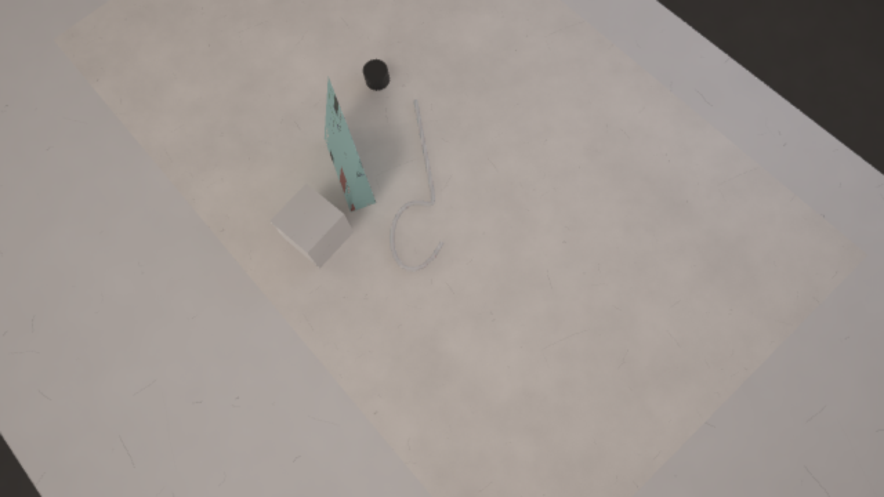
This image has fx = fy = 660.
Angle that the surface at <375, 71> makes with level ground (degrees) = 1
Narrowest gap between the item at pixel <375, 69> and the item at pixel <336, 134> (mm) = 47
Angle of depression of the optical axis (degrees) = 71
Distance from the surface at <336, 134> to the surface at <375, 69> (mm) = 95
